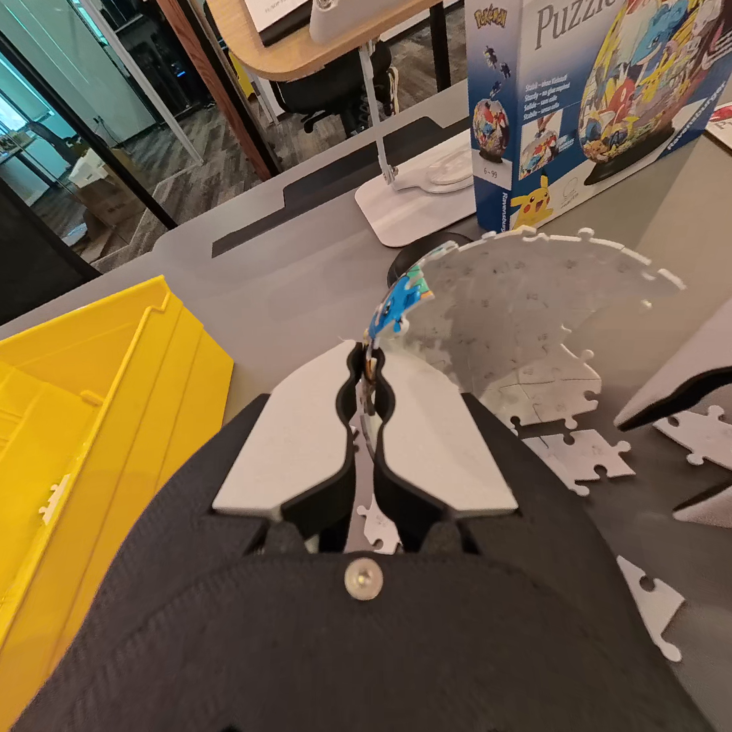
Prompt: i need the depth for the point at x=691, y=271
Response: 20.6 centimeters

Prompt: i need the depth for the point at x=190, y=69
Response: 426.5 centimeters

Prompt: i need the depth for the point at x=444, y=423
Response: 8.3 centimeters

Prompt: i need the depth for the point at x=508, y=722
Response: 3.7 centimeters

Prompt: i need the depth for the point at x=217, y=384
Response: 27.7 centimeters

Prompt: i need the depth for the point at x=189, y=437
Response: 22.9 centimeters

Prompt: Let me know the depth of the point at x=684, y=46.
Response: 20.6 centimeters

